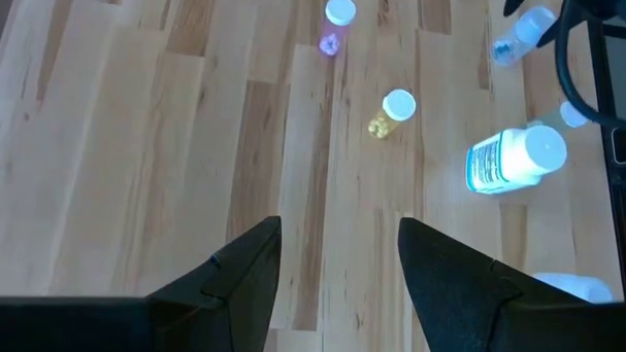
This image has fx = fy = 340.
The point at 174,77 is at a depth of 33 centimeters.
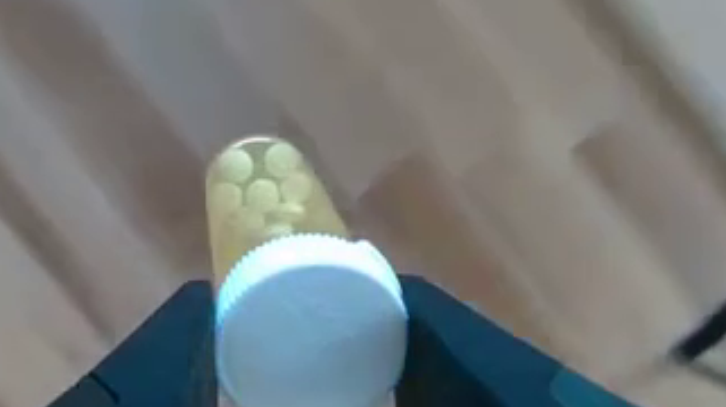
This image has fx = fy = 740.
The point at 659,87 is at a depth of 37 centimeters.
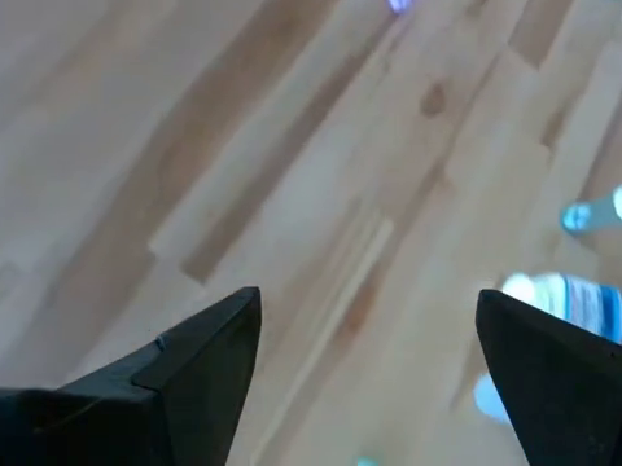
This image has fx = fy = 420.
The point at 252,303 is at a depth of 10 centimeters.
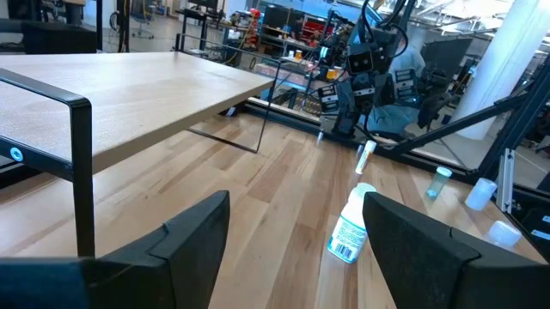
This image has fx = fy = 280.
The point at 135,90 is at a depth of 26 centimeters.
